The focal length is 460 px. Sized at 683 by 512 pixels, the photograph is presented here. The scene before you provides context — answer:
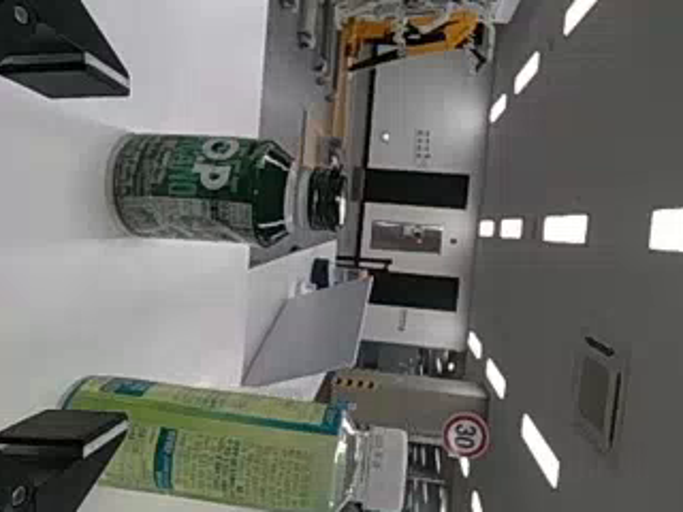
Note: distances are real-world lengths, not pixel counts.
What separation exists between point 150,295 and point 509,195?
7.736 metres

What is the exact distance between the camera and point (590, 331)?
156.36 inches

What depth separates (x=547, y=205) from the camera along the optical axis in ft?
18.082

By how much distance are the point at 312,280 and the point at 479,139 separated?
28.871ft

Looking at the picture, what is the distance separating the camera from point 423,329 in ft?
32.531

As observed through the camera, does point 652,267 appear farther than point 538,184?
No

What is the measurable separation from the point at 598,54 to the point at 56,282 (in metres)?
5.260

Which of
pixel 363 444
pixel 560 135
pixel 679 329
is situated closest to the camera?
pixel 363 444

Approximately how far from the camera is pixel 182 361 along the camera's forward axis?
0.387 m

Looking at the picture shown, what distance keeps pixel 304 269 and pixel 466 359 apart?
9.196 metres

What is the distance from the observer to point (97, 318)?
27.5cm

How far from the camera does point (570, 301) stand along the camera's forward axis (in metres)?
4.471

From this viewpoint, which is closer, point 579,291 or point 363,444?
point 363,444

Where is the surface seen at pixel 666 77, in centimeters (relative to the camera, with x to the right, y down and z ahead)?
(224.7, -123.3, 313.0)

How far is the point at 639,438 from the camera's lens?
304.1 cm

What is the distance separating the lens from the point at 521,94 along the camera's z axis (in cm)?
720.3

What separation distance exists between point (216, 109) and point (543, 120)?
6403 millimetres

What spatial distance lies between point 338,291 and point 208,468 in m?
0.934

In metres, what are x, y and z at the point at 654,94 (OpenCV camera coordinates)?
(2.272, -1.173, 3.298)

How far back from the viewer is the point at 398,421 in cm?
771.4

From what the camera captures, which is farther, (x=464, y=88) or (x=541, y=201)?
(x=464, y=88)

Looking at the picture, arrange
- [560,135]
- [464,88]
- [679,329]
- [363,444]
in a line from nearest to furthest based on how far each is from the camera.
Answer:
1. [363,444]
2. [679,329]
3. [560,135]
4. [464,88]

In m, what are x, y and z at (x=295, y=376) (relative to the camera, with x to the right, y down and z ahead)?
(-0.084, 0.222, 0.850)
